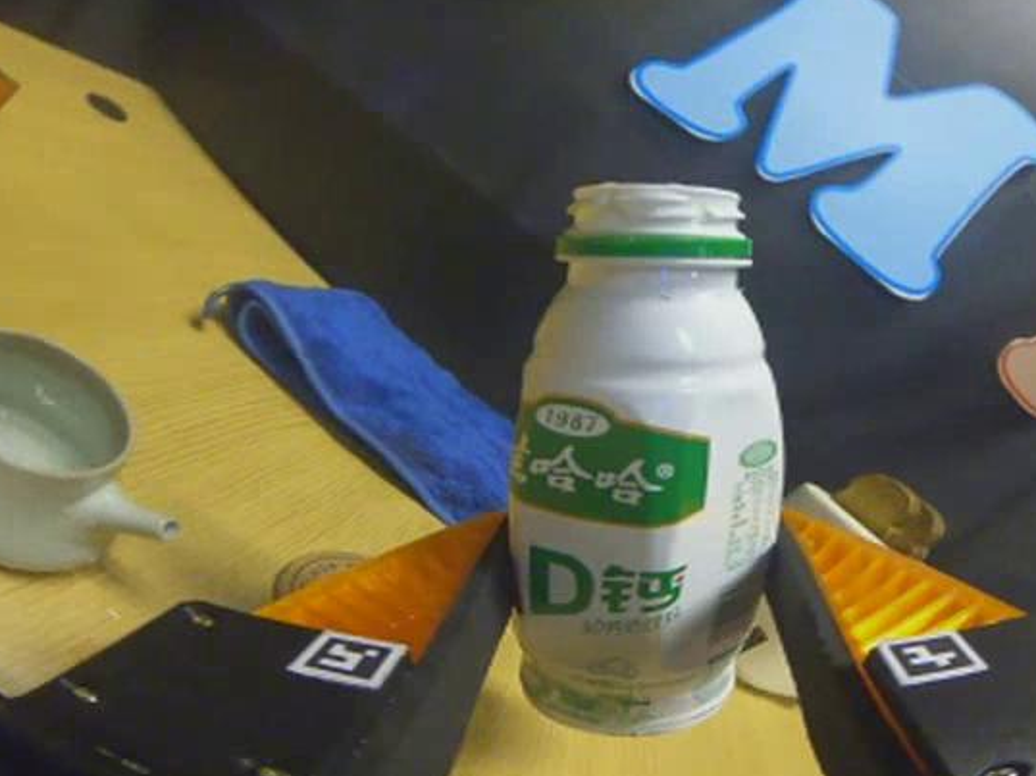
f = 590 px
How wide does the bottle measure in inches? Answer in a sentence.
The real-world width of the bottle is close to 2.2 inches.

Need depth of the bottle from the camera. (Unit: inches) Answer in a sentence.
The distance between the lens and the bottle is 4.0 inches.

